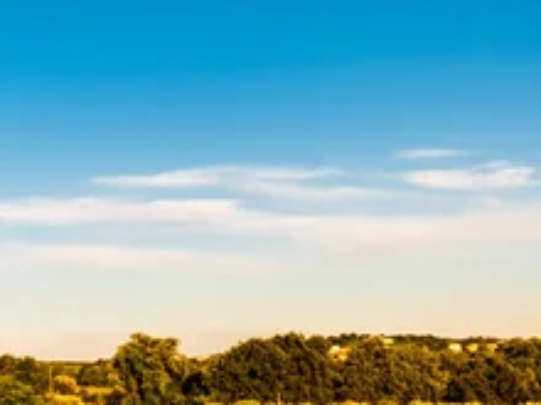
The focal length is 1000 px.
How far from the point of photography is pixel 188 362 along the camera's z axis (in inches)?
3104

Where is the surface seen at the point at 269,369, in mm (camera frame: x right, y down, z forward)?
(-209, 11328, 68262)

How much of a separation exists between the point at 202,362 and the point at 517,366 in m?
23.0

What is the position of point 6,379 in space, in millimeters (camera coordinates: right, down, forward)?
(-14702, 9991, 54259)

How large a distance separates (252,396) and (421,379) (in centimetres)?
1269

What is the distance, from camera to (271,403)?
205ft

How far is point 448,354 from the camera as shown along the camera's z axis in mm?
78316

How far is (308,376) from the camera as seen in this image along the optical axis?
226 ft

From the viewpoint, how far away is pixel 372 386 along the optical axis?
2780 inches

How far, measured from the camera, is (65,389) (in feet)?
256

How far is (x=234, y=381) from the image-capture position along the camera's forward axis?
68467 mm

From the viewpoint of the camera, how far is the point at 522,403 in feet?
231

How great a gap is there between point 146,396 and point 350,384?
15.5 m

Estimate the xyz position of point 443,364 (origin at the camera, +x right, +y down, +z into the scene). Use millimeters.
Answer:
(12298, 11925, 76281)

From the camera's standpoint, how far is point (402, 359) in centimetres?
7385
